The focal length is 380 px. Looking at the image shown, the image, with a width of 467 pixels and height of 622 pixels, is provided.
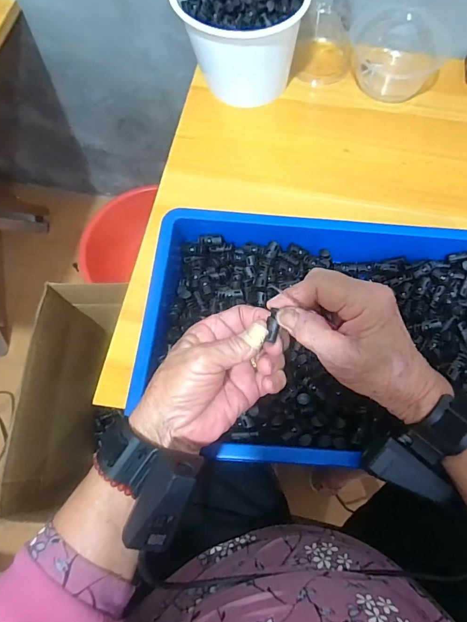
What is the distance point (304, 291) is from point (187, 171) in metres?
0.307

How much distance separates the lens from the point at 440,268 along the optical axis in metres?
0.395

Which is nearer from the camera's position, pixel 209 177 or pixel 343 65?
pixel 209 177

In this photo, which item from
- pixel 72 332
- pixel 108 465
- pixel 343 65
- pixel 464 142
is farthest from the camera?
pixel 72 332

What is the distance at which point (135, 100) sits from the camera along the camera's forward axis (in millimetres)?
809

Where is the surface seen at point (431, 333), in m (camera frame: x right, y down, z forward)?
(0.206, 0.023, 0.359)

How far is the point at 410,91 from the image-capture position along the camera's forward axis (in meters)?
0.535

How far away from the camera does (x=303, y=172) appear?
0.509 meters

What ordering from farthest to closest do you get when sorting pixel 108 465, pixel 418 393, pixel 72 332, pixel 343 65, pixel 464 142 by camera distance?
pixel 72 332, pixel 343 65, pixel 464 142, pixel 108 465, pixel 418 393

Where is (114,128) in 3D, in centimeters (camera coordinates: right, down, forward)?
(-25.3, -40.6, 90.2)

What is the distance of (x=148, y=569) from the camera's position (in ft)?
1.293

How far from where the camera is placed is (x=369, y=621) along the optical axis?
26.7 cm

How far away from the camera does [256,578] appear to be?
1.102 feet

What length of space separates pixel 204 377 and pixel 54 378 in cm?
53.4

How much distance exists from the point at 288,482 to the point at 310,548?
0.471m

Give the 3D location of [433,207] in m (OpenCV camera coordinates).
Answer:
(0.276, -0.141, 0.480)

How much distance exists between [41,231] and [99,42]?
55.4 centimetres

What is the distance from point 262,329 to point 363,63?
476 millimetres

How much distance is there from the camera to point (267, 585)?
0.317 metres

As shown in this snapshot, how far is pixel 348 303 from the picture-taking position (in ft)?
0.841

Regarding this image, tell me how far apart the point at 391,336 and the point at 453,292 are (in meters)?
0.190

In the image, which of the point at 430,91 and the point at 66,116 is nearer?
the point at 430,91

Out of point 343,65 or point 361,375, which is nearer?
point 361,375
